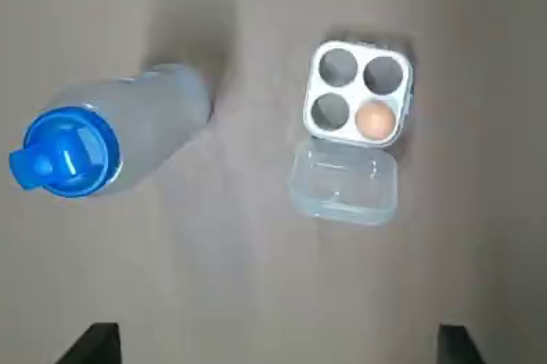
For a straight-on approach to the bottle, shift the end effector 13.8 centimeters left and 4.0 centimeters up.
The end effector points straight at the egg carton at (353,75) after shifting 4.6 centimeters right and 8.5 centimeters up.
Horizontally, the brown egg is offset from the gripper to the right.
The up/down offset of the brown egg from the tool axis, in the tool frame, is 4.0 centimeters up.
